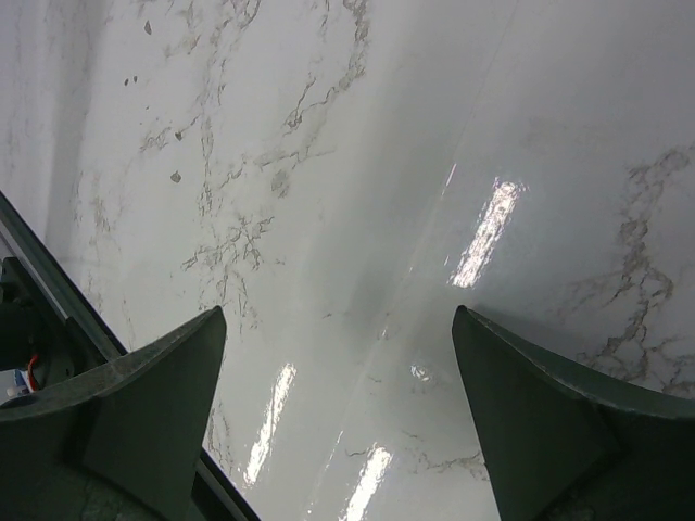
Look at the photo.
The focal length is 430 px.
please estimate depth for the surface at [543, 192]
Report lengths in metres. Answer: 0.135
Give me the depth of the surface at [475, 410]. Report lengths in metres. Answer: 0.131
Now find how far the surface at [694, 206] is from the surface at [584, 427]. Report lengths in metres. Answer: 0.080
Please tell me the depth of the surface at [464, 269] as seen from the camera. Report lengths in metres. Answer: 0.152
camera to the surface at [584, 427] distance pls
Report lengths in metres. Answer: 0.071
So how far away from us is the surface at [694, 206] in this picture? Report lengths in metres. Answer: 0.112
Depth check: is the surface at [561, 18] in front of the surface at [272, 394] from the camera's point of view? (yes/no) Answer: Yes
